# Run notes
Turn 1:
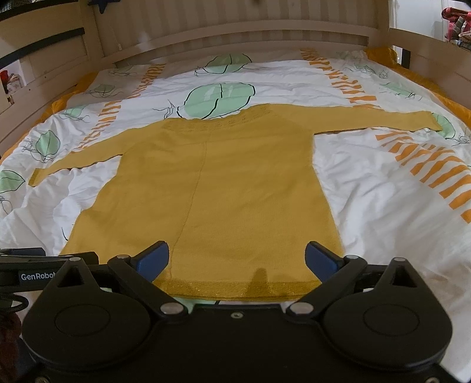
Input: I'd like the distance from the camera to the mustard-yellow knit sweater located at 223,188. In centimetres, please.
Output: 31.3
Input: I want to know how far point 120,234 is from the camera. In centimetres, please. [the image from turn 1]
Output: 27.3
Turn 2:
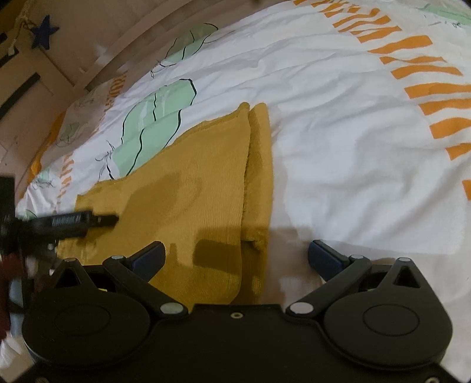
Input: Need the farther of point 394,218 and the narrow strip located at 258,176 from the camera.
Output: narrow strip located at 258,176
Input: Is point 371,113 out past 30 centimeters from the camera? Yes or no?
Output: no
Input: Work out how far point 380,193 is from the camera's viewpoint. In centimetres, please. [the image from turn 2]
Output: 11.2
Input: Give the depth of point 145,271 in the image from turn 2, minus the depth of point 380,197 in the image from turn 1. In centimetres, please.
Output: -13.4
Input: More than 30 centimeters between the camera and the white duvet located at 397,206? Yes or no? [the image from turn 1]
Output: no
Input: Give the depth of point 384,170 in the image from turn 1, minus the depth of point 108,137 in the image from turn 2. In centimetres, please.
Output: -18.3
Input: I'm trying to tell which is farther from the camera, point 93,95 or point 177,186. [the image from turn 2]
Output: point 93,95
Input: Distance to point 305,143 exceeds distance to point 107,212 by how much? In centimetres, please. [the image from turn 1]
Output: 5.7
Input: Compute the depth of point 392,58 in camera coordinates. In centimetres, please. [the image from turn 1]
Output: 79.5
